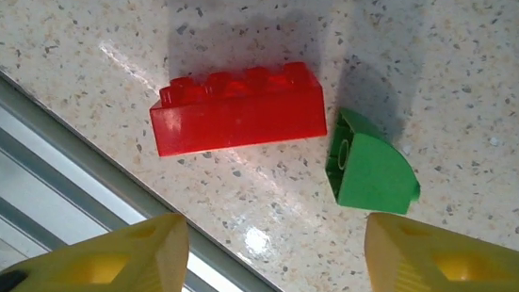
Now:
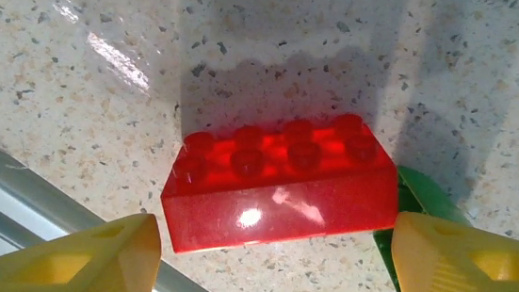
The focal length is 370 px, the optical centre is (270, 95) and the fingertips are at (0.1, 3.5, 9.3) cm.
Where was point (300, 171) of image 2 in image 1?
[251, 92]
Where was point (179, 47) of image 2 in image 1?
[167, 12]
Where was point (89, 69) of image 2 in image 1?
[100, 29]
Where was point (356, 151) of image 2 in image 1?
[293, 77]
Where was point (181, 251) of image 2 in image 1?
[164, 155]
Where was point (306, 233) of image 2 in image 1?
[258, 140]
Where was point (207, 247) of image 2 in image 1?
[184, 152]
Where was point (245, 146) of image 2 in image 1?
[214, 81]
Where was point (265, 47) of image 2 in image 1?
[231, 11]
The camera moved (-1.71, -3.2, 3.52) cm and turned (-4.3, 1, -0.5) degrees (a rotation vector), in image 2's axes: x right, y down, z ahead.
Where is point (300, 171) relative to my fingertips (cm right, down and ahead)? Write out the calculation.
In image 1: (251, 92)
Lens distortion: small
Corrected for the turn = (251, 92) rotated by (4.3, -1, 0.5) degrees = (245, 64)
Parallax in y = 64 - 171 = -107 px
Pixels from centre = 64 - 95 = -31 px
Depth = (focal length * move down - pixels from centre * move ahead) / parallax = (370 * (-3.2) - (-31) * 3.52) / (-107) = (-1184 - (-109.12)) / (-107) = -1074.88 / (-107) = 10.0 cm
Right of the camera = (x - centre x) * depth / focal length = (300 - 270) * 10.0 / 370 = 0.8 cm
Down from the camera = (y - centre y) * depth / focal length = (171 - 95) * 10.0 / 370 = 2.1 cm
Offset = (right, down, depth) - fingertips = (0.8, 2.1, 10.0) - (0.1, 3.5, 9.3) = (0.7, -1.4, 0.7) cm
Between the fingers? maybe
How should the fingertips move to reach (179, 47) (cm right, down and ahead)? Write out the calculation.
In image 1: (167, 12)
Lens distortion: small
Corrected for the turn = (167, 12) rotated by (4.3, -1, 0.5) degrees = (159, -19)
Parallax in y = -19 - 47 = -66 px
Pixels from centre = -19 - 95 = -114 px
Depth = (focal length * move down - pixels from centre * move ahead) / parallax = (370 * (-3.2) - (-114) * 3.52) / (-66) = (-1184 - (-401.28)) / (-66) = -782.72 / (-66) = 11.9 cm
Right of the camera = (x - centre x) * depth / focal length = (179 - 270) * 11.9 / 370 = -2.9 cm
Down from the camera = (y - centre y) * depth / focal length = (47 - 95) * 11.9 / 370 = -1.5 cm
Offset = (right, down, depth) - fingertips = (-2.9, -1.5, 11.9) - (0.1, 3.5, 9.3) = (-3.0, -5.0, 2.6) cm
Between the fingers? no
